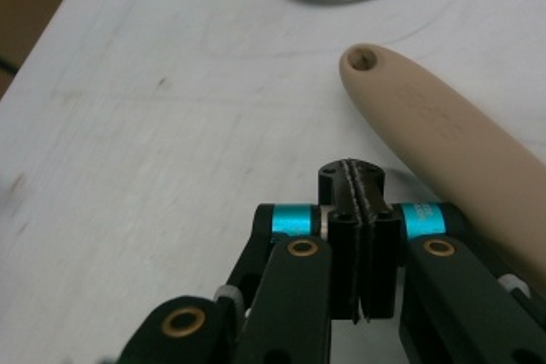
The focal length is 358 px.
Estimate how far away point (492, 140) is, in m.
0.078
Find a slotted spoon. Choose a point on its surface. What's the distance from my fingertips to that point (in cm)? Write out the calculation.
Where the fingertips would meet: pixel (340, 196), depth ≈ 11.2 cm
Slotted spoon: pixel (490, 177), depth ≈ 7.4 cm
Ahead = object depth - fingertip depth = 7.4 - 11.2 = -3.8 cm
Right of the fingertips ≈ 2.8 cm
Down from the fingertips ≈ -0.6 cm
Distance = √(ahead² + right² + down²) = √((-3.8)² + 2.8² + (-0.6)²) = 4.8 cm
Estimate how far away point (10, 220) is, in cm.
24.7
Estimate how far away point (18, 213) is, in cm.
24.3
